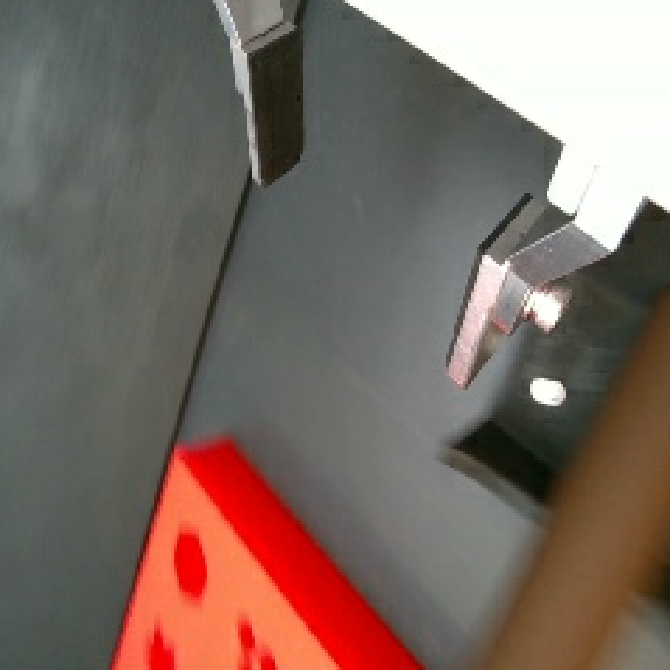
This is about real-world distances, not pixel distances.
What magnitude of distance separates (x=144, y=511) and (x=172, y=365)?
112 mm

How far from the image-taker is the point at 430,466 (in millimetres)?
259

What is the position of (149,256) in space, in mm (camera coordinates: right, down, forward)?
(-137, -44, 325)

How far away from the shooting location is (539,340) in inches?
8.71

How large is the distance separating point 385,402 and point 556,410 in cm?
9.7

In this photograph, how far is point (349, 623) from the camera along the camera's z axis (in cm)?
26.1

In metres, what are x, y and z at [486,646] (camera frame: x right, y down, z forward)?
(0.051, 0.079, 0.146)

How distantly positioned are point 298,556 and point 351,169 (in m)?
0.192

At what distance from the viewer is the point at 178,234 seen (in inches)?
12.78

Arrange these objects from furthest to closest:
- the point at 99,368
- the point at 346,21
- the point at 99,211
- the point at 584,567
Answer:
the point at 99,368
the point at 99,211
the point at 346,21
the point at 584,567

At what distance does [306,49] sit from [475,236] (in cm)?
15.7

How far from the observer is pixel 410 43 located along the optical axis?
264 millimetres

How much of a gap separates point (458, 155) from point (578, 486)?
5.93 inches

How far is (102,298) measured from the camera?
0.326m

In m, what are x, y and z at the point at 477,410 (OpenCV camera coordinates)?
(0.080, 0.032, 0.244)

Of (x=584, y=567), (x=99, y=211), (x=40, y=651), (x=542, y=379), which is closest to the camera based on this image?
(x=584, y=567)

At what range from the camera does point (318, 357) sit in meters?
0.301

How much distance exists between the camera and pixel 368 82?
279mm

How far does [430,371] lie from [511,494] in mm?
89

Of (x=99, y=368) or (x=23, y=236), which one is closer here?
(x=23, y=236)

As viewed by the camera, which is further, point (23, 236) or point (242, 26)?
point (23, 236)

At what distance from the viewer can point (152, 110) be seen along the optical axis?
0.974ft
